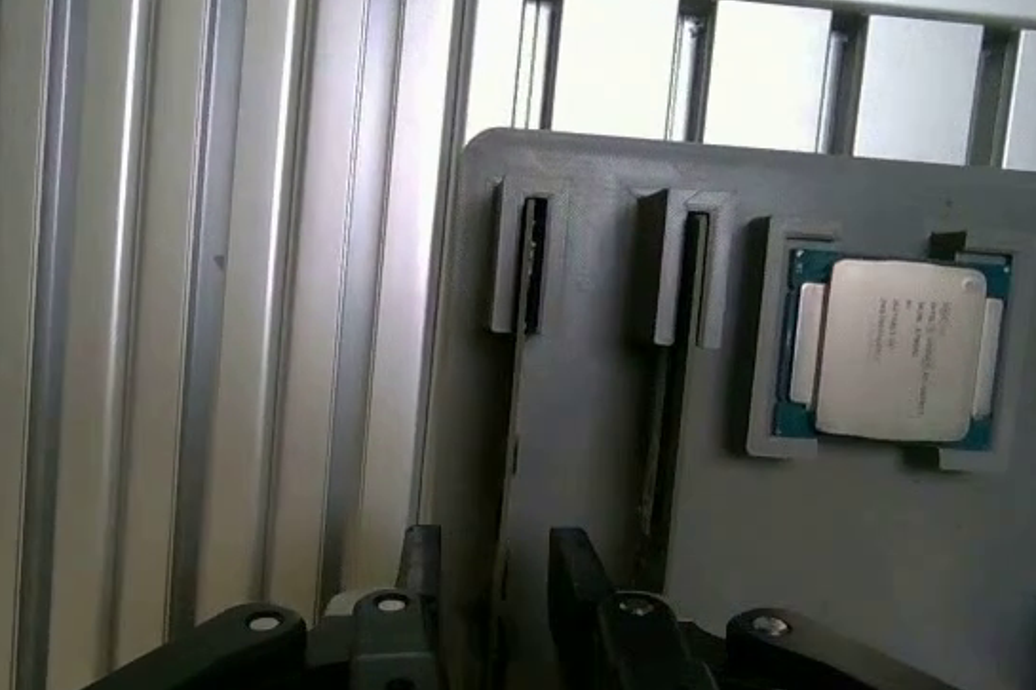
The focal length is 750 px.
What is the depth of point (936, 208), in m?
0.186
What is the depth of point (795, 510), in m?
0.190
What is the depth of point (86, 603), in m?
0.196
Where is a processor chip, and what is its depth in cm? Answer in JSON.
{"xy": [903, 318], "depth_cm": 17.4}
